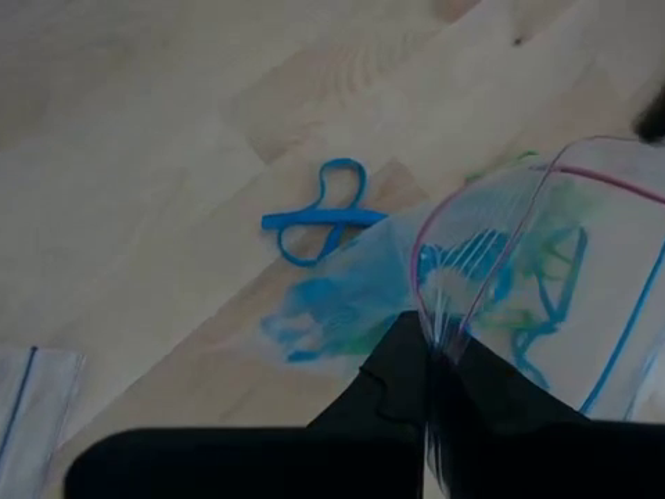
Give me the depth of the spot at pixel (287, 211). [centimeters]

26.4

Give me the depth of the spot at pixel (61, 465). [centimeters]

22.8

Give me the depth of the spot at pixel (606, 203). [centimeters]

31.8

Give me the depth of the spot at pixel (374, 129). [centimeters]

28.0

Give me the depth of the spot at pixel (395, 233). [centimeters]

27.5

